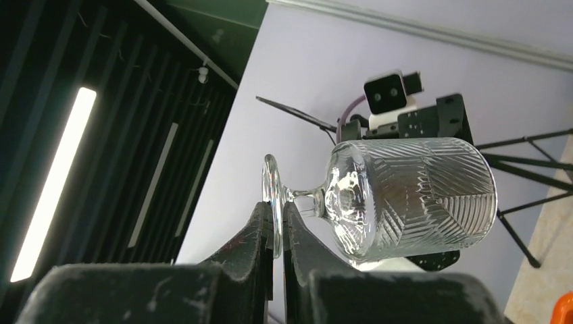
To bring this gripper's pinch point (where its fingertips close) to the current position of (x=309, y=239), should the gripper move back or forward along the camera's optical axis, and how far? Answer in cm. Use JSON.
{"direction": "back", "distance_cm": 5.8}

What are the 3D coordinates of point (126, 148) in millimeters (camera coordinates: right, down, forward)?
(-1142, -109, 2071)

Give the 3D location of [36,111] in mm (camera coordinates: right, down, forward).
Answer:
(-1198, -251, 1383)

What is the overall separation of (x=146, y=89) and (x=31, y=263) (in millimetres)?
1275

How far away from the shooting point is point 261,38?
0.969 m

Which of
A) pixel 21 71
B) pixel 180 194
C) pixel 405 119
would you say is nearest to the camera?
pixel 405 119

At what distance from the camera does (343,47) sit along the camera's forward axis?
0.906 m

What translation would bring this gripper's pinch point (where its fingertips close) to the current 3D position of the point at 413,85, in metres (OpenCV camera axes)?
(0.141, -0.106, 0.165)

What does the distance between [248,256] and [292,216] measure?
39 mm

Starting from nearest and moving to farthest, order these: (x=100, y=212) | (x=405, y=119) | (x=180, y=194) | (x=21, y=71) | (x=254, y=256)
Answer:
(x=254, y=256), (x=405, y=119), (x=21, y=71), (x=100, y=212), (x=180, y=194)

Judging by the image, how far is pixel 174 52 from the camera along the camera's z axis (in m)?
2.133

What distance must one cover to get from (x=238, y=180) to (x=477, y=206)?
852 mm

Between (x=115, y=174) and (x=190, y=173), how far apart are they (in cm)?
91.0

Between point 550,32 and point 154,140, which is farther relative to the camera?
point 154,140

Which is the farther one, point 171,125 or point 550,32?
point 171,125

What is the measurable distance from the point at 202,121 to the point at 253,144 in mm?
2019

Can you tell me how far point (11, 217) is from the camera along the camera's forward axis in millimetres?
1511

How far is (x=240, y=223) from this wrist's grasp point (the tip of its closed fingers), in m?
0.825

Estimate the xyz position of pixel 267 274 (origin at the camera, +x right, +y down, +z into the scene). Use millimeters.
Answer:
(-4, 25, 66)

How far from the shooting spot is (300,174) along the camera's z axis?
2.986 feet

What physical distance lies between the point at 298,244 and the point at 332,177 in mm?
76

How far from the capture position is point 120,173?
6.848ft

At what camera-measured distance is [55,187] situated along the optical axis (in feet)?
5.336

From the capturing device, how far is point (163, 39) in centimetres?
195.8

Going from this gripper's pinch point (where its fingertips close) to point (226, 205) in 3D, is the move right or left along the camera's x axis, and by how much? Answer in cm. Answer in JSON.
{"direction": "left", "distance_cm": 19.5}

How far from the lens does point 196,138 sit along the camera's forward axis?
2808 millimetres

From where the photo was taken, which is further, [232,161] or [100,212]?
[100,212]
